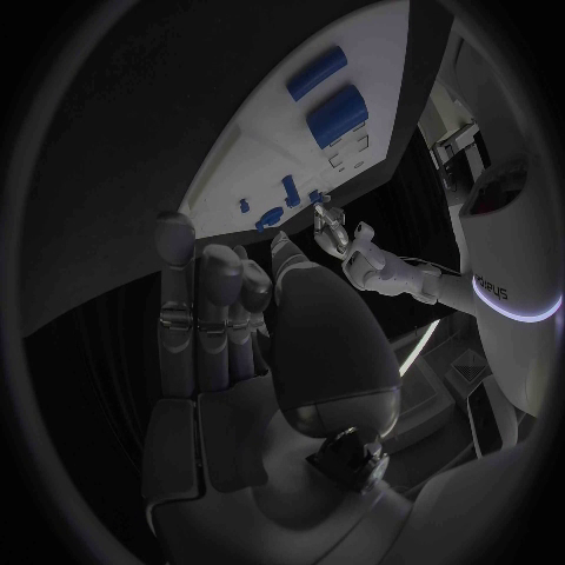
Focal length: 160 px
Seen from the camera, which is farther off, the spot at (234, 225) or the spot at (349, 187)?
The spot at (349, 187), I'd say.
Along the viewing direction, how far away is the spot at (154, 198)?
Somewhere near 14.1 centimeters.
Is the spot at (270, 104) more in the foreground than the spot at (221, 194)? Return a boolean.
true
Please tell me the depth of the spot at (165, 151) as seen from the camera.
10.1 centimeters.
